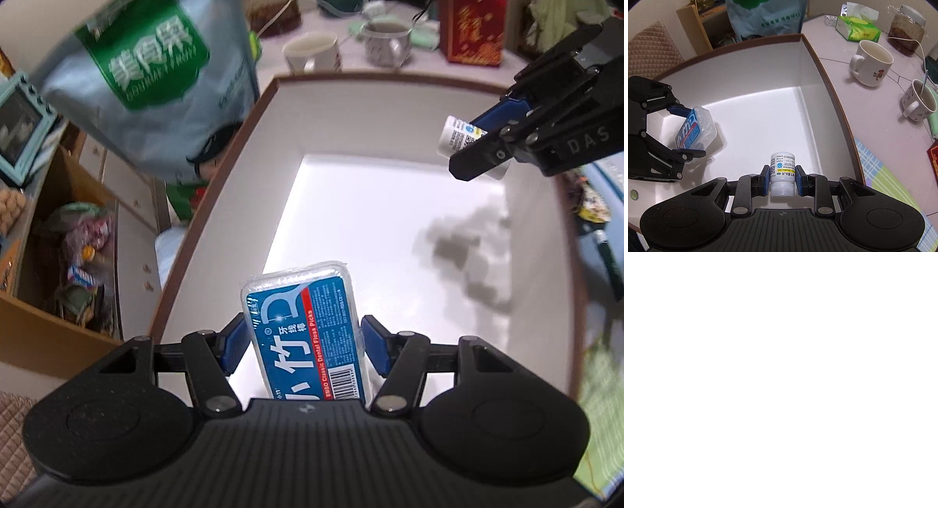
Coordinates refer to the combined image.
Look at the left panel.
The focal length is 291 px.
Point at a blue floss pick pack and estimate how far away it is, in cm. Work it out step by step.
Pixel: (305, 323)
Endpoints: (254, 350), (360, 328)
Span in the image = √((360 - 254)² + (350 - 328)²) = 108 px
Physical span ≈ 5.3 cm
Depth = focal length · physical span / span in the image = 291 · 5.3 / 108 = 14.3 cm
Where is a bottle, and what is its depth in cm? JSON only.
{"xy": [454, 134], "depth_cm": 15.1}
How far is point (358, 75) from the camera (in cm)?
22.4
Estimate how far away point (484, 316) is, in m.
0.22
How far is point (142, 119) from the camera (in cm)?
20.2
